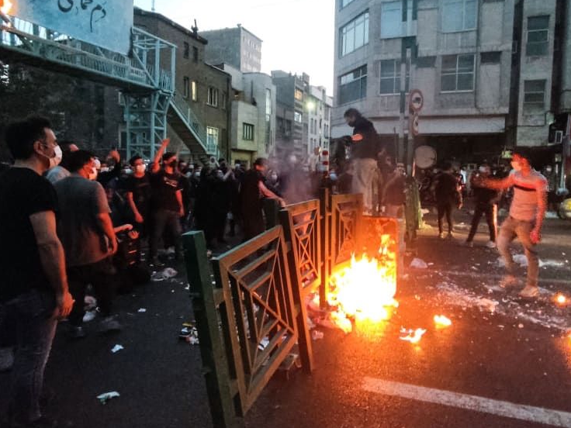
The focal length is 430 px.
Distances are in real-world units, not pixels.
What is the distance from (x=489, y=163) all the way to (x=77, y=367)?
26.9 meters

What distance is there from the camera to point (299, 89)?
58.1m

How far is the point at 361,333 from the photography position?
180 inches

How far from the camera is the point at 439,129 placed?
26.5 m

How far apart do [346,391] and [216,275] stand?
1.65 m

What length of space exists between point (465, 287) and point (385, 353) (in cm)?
283

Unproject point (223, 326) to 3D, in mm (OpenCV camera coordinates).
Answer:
(-358, 658, 2517)

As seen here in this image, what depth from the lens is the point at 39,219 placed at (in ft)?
8.94

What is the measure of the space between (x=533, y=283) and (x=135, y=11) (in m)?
30.4

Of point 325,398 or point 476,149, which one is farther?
point 476,149

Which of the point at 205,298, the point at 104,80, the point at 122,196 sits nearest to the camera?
the point at 205,298

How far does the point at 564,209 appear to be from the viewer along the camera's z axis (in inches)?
507

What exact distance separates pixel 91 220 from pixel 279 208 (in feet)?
7.13

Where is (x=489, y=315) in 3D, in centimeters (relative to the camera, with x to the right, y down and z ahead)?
(247, 123, 502)

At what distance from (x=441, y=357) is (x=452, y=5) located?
2738 cm

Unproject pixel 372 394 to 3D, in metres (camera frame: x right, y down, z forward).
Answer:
(0.68, 1.41, 3.30)

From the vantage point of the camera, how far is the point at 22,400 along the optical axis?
2.86 metres

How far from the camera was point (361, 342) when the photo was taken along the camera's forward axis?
432cm

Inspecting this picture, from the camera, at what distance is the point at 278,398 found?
3.30 meters

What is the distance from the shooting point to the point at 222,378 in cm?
239

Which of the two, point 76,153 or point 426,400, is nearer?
point 426,400

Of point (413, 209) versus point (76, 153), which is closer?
point (76, 153)

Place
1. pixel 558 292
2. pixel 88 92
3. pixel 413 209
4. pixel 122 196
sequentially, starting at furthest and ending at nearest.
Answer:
pixel 88 92 → pixel 413 209 → pixel 122 196 → pixel 558 292
